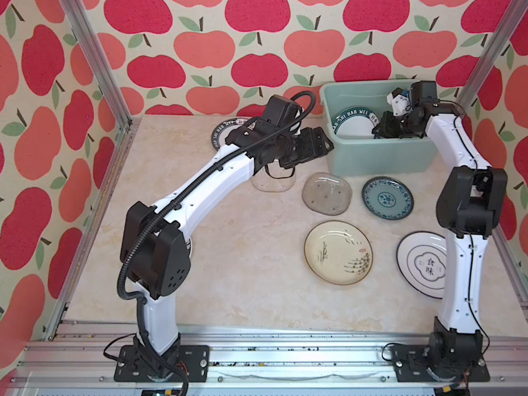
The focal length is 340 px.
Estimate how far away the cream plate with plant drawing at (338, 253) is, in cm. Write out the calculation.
Opposite edges: (303, 253), (373, 253)
Physical size: about 18.3 cm
Size in pixels = 373 - 303 = 70 px
Depth = focal length * physical size / size in pixels = 340 * 18.3 / 70 = 88.9 cm
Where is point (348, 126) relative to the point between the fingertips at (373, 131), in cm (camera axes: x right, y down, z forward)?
-6.1, -2.0, 6.0
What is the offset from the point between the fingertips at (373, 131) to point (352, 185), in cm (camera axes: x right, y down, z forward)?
-6.0, 16.5, 1.2
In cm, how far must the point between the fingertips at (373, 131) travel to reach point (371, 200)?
20.8
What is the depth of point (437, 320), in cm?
70.1
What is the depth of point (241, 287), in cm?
86.5
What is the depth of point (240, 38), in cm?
103.7
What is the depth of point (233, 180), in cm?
56.8
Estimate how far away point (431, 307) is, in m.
0.836
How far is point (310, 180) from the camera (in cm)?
105.5
